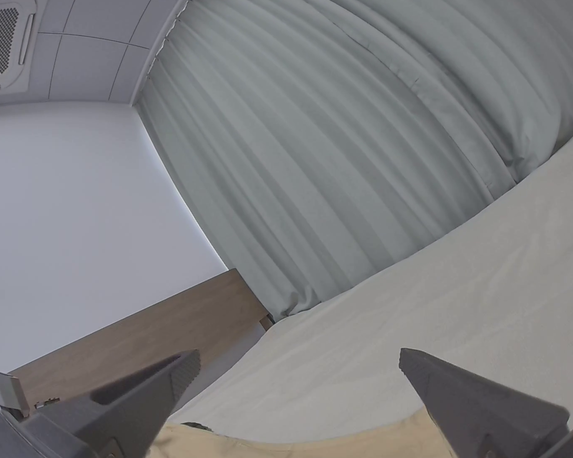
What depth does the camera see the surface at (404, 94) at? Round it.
29 inches
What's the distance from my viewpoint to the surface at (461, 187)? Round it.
29 inches
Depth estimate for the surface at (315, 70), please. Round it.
37 inches
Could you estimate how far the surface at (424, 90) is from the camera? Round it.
26 inches
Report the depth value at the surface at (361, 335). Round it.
19 inches
